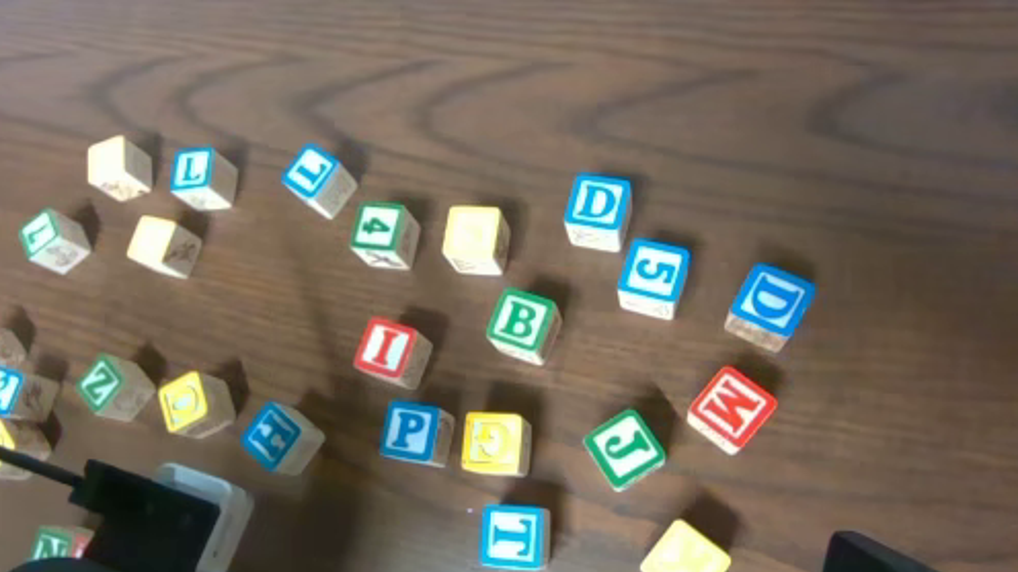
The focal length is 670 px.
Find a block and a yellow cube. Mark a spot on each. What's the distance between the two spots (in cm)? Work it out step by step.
Block: at (733, 409), depth ~ 31.5 cm
Yellow cube: at (686, 562), depth ~ 30.6 cm
Offset in the image plane ~ 7.5 cm
Depth offset = 31.5 - 30.6 = 0.9 cm
Total distance = sqrt(offset in the image plane**2 + depth offset**2) = sqrt(7.5**2 + 0.9**2) = 7.6 cm
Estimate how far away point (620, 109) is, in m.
0.40
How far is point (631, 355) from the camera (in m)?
0.36
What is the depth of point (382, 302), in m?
0.42
